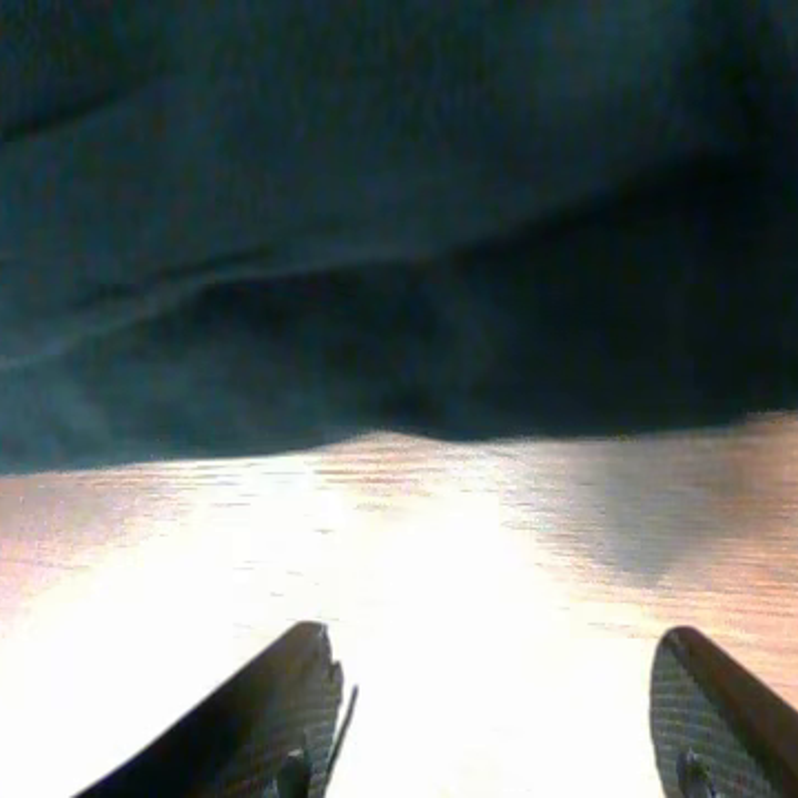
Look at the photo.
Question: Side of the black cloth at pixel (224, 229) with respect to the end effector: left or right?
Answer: left

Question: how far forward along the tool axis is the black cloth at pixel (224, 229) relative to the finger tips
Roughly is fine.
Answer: 20 mm

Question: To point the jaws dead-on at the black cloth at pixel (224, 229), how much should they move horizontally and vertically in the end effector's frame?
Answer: 34 mm left, 52 mm up

